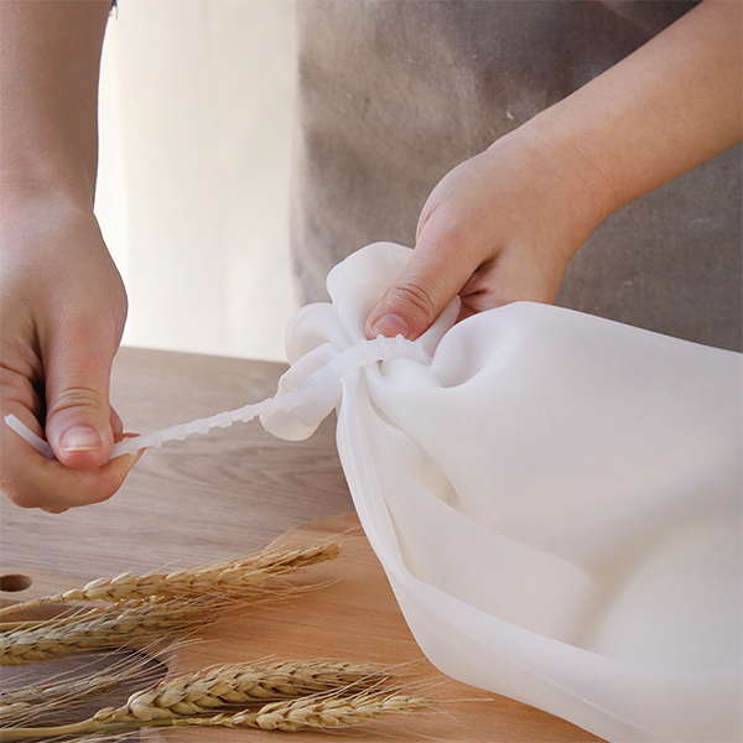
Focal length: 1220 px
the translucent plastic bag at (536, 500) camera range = 0.52 meters
